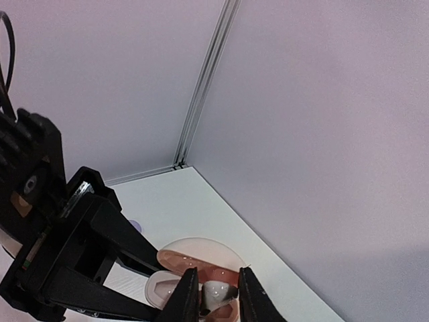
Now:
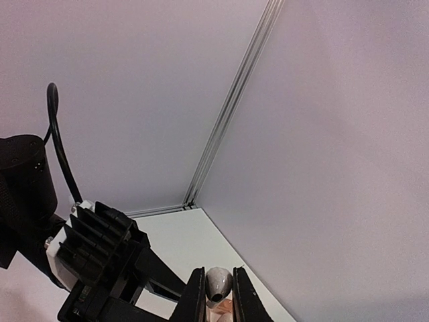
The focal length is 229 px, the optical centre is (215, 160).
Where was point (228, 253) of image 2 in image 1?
[225, 212]
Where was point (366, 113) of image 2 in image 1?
[361, 49]
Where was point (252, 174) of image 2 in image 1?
[242, 124]
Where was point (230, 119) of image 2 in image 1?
[215, 69]
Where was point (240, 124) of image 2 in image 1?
[226, 73]
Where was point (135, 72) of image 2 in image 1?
[107, 26]
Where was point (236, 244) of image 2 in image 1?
[232, 201]
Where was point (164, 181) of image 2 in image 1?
[151, 141]
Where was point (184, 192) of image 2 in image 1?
[173, 152]
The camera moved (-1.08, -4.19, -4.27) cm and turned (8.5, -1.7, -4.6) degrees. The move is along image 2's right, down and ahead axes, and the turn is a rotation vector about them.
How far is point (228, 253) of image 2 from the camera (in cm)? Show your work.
Match in image 1: (225, 212)
Lens distortion: too large to triangulate
Depth ≈ 70.4 cm
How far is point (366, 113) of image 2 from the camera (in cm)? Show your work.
Match in image 1: (361, 49)
Lens distortion: too large to triangulate
Depth ≈ 42.6 cm
